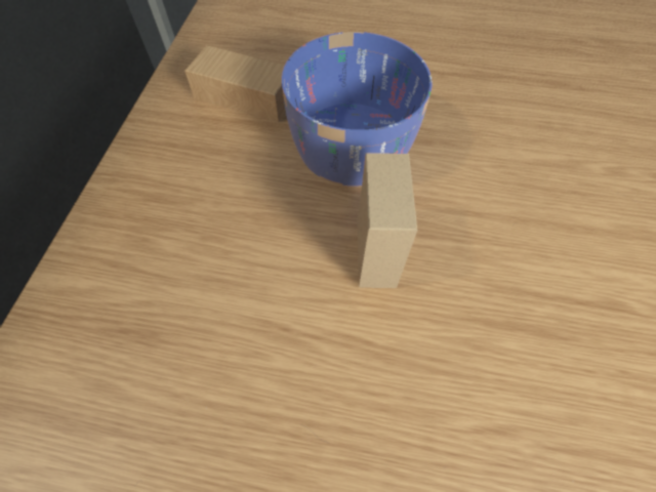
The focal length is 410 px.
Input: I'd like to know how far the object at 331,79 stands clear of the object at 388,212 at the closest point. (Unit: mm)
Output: 30
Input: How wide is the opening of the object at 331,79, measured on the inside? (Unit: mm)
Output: 117
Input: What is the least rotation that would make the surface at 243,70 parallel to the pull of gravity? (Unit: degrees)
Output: 90
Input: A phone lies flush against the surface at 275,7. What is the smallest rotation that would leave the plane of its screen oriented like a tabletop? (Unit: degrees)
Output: 0
